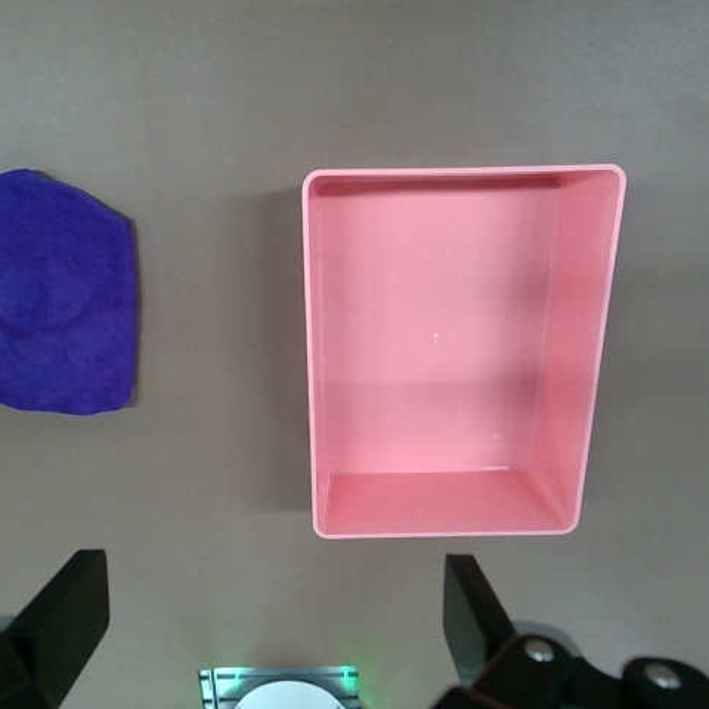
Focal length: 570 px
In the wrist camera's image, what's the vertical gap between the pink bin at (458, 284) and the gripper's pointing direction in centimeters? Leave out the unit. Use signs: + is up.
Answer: 8.4
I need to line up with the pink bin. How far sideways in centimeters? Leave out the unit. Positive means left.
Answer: -14.7
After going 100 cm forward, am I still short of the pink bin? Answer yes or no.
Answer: no
